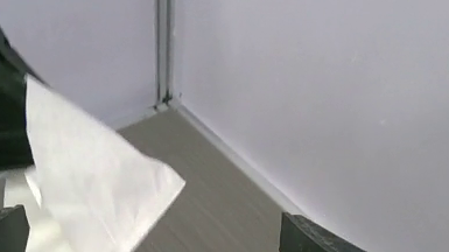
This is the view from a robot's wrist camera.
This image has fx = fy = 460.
> remaining gripper advance to the paper at [93, 196], in millimeters? A rough figure will do. Number only.
54
> To grab the paper at [93, 196], do I steer left or right?
left
